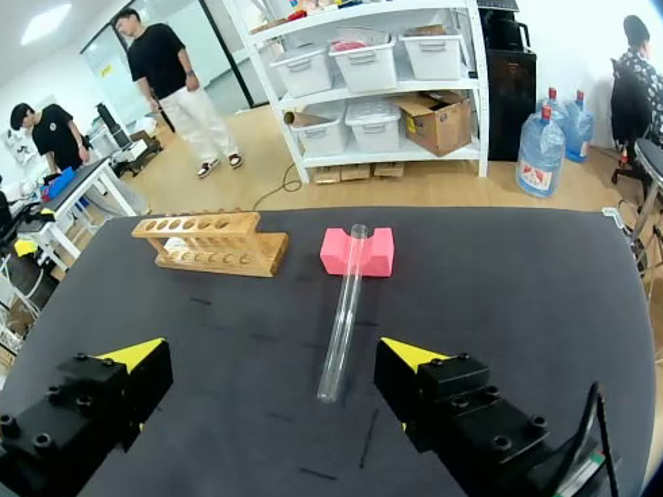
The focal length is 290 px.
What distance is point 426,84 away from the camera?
1.153 m

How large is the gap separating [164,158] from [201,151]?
145.9cm

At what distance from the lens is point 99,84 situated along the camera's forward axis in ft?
10.143

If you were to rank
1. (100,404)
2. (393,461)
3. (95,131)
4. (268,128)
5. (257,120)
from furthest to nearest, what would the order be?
(95,131)
(257,120)
(268,128)
(393,461)
(100,404)

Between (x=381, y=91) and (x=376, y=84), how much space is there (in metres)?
0.063

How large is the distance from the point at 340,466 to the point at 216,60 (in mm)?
3986

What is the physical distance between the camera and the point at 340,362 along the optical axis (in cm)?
26.4

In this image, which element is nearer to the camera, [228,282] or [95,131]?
[228,282]

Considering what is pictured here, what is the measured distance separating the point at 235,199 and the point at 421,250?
1.840 m

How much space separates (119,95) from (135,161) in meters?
1.666

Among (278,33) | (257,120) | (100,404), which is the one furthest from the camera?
(257,120)

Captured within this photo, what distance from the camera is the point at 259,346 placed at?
0.995 ft

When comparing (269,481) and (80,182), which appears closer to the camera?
(269,481)

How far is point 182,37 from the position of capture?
2579mm

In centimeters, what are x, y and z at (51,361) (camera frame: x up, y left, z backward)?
(-23.9, 53.9, -32.5)

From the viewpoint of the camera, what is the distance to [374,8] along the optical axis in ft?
3.062

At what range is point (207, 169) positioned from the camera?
230.4 cm

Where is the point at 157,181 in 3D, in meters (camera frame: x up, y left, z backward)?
(0.749, 1.896, -2.663)

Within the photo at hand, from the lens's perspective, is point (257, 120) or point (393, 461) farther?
point (257, 120)

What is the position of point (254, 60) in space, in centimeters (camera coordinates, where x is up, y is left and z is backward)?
(99.4, 36.1, -122.2)

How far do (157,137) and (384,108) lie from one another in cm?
359.0

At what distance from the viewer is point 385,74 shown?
1.113 meters

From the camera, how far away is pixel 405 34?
1.071 meters
